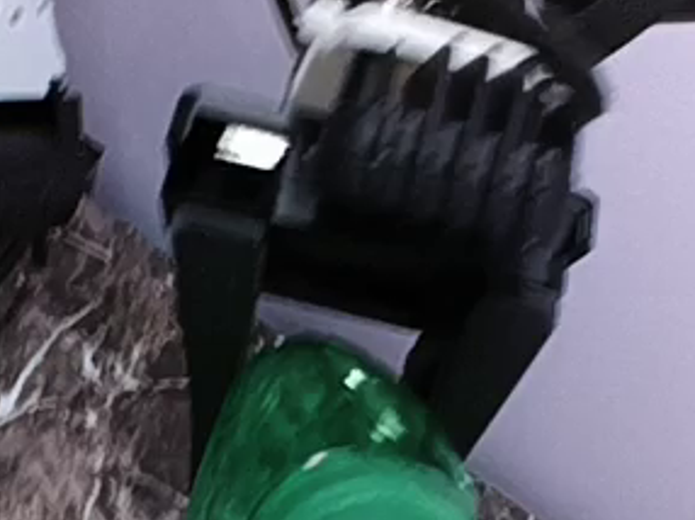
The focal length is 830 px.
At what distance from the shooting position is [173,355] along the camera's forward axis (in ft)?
1.762

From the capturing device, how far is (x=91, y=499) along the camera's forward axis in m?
0.425

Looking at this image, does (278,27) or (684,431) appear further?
(684,431)

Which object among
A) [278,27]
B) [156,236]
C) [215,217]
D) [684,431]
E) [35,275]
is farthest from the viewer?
[684,431]

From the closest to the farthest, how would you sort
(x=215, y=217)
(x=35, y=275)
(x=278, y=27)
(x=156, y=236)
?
(x=215, y=217) < (x=35, y=275) < (x=278, y=27) < (x=156, y=236)

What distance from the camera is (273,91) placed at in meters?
0.563

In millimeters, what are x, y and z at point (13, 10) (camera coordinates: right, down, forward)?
(-147, -114, 341)

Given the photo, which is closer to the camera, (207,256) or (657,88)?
(207,256)

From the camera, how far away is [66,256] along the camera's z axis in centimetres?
52.6

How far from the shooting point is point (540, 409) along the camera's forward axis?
2.276 ft

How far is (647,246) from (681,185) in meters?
0.056

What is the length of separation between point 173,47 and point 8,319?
0.218 meters

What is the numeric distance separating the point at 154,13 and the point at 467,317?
1.452 ft

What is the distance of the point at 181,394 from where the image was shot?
0.520 meters

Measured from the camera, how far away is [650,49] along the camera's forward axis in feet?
1.674

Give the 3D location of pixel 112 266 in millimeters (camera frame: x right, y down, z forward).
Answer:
(-159, 2, 551)

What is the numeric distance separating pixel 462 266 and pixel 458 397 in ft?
0.095

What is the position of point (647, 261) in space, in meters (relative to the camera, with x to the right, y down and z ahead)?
(0.225, -0.003, 0.599)

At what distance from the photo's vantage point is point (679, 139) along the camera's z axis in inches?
21.34

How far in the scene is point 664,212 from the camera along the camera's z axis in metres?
0.574

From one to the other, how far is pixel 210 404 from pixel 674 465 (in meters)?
0.655

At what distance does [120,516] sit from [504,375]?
0.321 meters

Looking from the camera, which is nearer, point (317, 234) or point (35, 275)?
point (317, 234)
